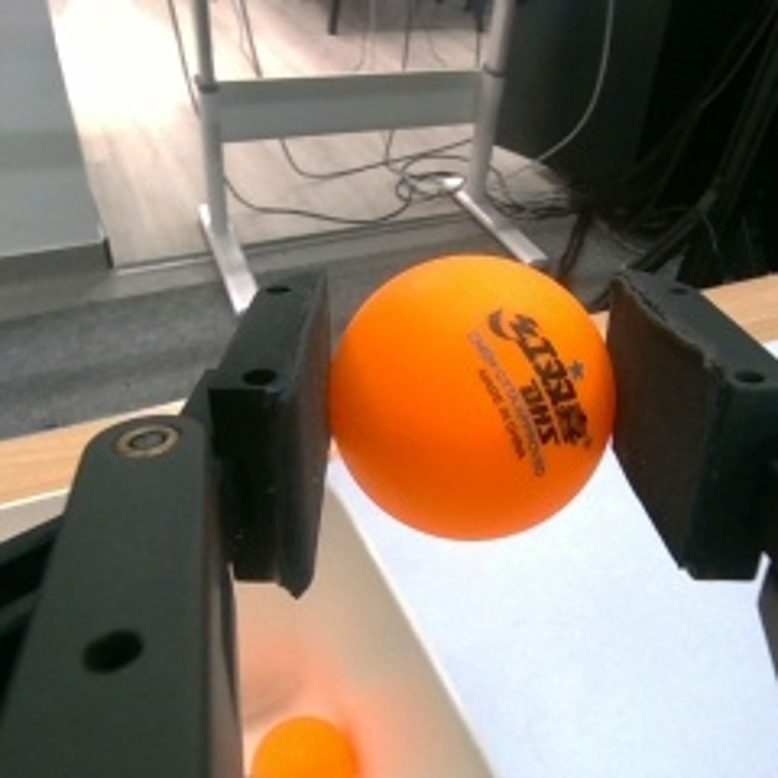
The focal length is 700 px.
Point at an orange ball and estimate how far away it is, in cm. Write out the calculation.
Pixel: (471, 393)
Edge pixels: (371, 497), (572, 295)
Apparent span = √((572 - 371)² + (497 - 295)²) = 285 px
Real span ≈ 4.4 cm
Distance = focal length × real span / apparent span = 700 × 4.4 / 285 = 10.8 cm
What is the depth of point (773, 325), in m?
0.635
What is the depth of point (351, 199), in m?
2.148
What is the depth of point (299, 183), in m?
2.178
